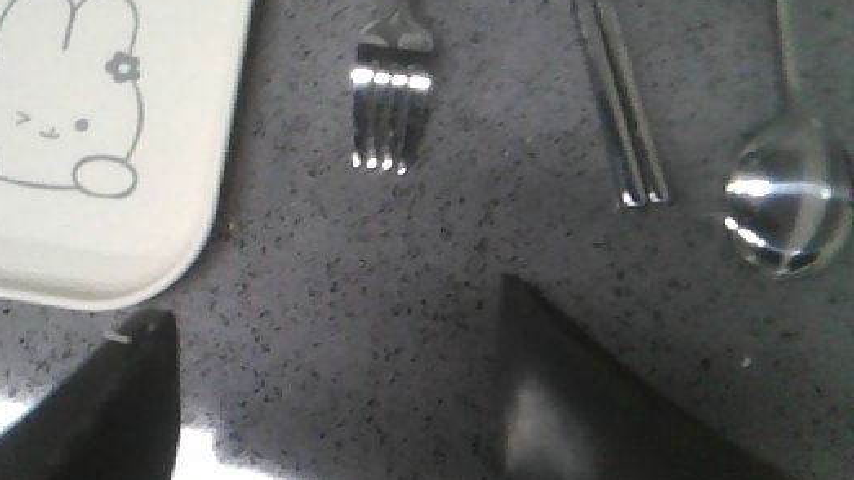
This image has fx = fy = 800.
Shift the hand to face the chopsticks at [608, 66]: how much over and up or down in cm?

right by 8.5cm / up by 0.4cm

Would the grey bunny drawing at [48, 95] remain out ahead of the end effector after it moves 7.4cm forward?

yes

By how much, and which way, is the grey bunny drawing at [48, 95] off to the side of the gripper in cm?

left by 9.5cm

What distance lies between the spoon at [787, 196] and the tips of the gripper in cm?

around 18.6cm

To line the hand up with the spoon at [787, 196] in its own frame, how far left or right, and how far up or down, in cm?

right by 13.4cm / down by 3.0cm

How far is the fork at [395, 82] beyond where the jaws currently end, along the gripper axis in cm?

around 15.3cm

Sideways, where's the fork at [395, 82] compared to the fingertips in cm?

right by 1.8cm

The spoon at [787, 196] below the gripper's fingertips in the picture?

no

